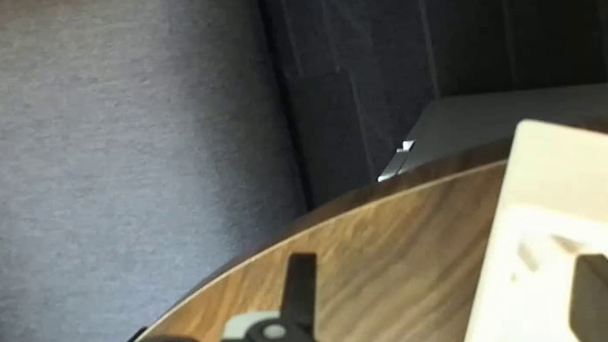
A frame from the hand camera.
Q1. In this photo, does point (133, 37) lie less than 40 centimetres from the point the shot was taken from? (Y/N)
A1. N

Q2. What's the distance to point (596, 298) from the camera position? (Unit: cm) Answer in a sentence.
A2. As far as I can tell, point (596, 298) is 14.9 centimetres from the camera.

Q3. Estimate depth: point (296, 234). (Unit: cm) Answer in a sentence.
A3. In camera coordinates, point (296, 234) has a depth of 22.5 centimetres.

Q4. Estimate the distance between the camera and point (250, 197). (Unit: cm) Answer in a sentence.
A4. The range from the camera to point (250, 197) is 114.2 centimetres.

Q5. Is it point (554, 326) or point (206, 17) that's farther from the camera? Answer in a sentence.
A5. Of point (554, 326) and point (206, 17), the one sitting further away is point (206, 17).

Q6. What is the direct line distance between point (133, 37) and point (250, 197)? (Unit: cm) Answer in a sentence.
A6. Measured point to point, point (133, 37) and point (250, 197) are 33.9 centimetres apart.

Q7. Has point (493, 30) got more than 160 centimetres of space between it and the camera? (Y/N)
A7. N

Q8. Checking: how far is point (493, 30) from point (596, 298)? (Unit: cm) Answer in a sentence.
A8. The distance from point (493, 30) to point (596, 298) is 110.8 centimetres.

